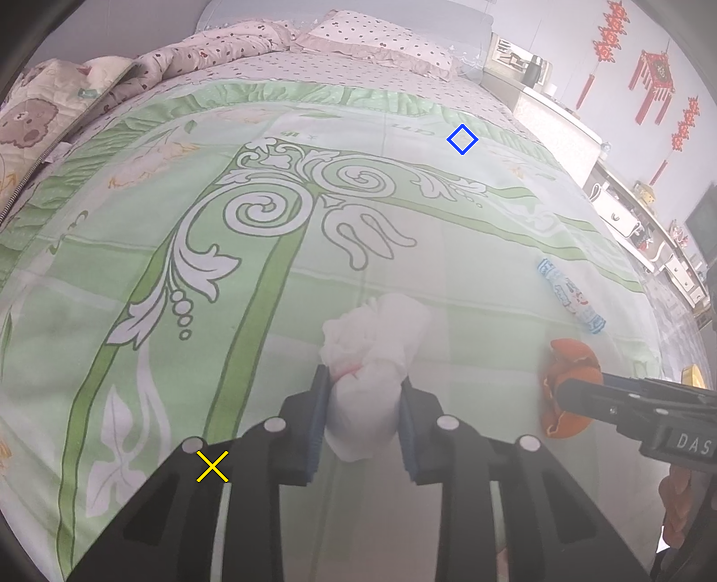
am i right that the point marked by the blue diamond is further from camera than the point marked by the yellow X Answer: Yes.
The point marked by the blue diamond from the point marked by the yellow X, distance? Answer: About 456 mm.
